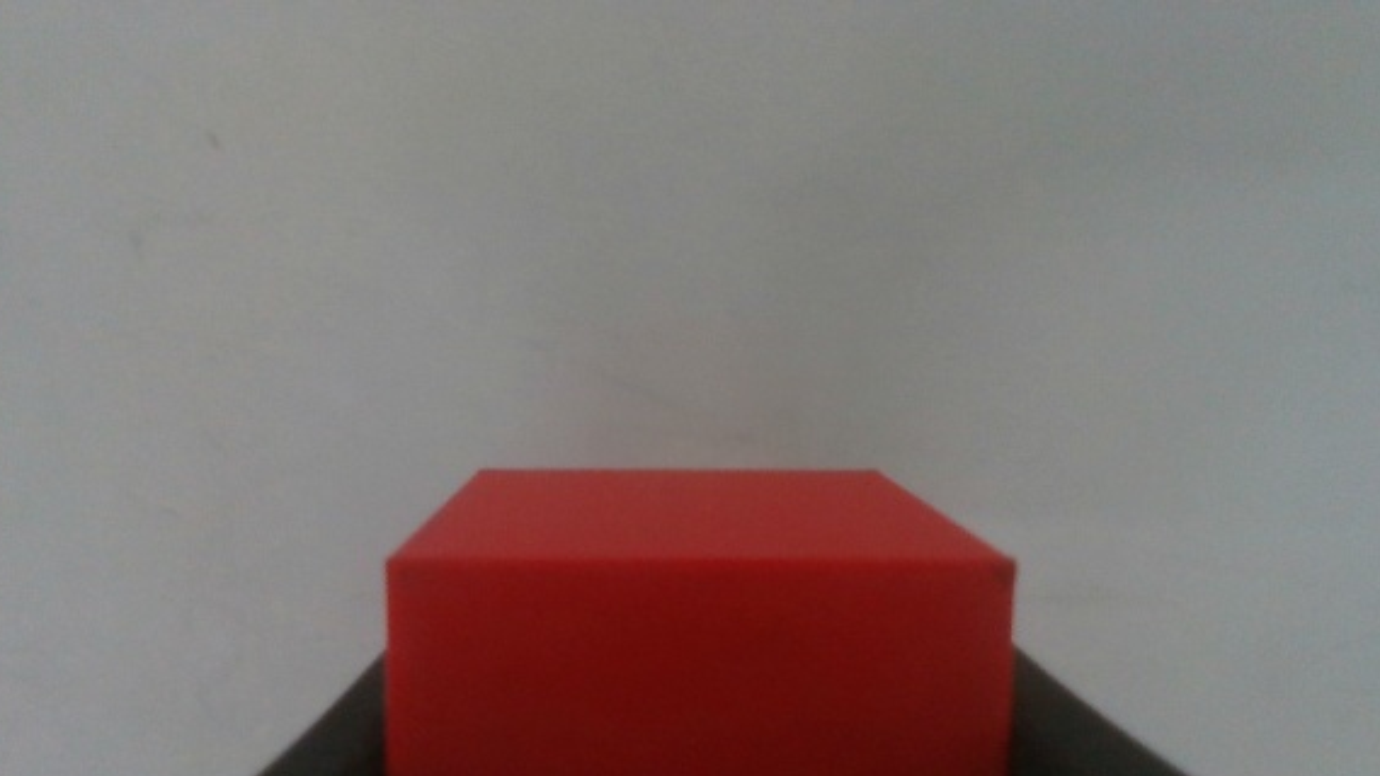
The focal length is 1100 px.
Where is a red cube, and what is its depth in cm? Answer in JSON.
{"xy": [702, 643], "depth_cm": 9.4}
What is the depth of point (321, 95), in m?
0.175
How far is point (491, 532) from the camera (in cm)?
10.9
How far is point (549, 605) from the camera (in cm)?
9.3
